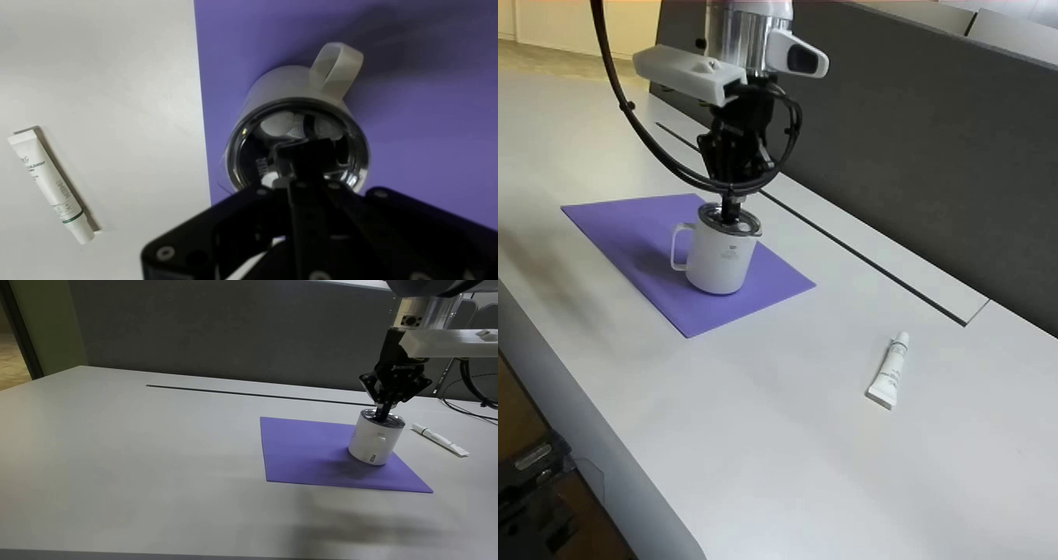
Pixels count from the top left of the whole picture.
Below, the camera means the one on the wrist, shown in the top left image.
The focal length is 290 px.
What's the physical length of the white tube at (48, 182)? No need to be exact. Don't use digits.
Fourteen centimetres

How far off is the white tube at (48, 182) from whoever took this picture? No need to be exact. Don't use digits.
Thirty-one centimetres

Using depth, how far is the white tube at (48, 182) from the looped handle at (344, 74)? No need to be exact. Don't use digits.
Thirty-two centimetres

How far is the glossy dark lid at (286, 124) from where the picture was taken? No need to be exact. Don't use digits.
Seventeen centimetres

